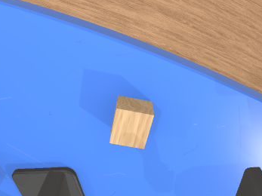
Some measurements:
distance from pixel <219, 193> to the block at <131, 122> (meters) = 0.157
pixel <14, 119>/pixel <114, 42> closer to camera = pixel <114, 42>
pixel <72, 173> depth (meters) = 0.247
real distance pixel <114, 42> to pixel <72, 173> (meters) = 0.140
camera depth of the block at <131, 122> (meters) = 0.198
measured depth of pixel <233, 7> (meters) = 1.046
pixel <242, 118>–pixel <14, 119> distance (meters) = 0.219
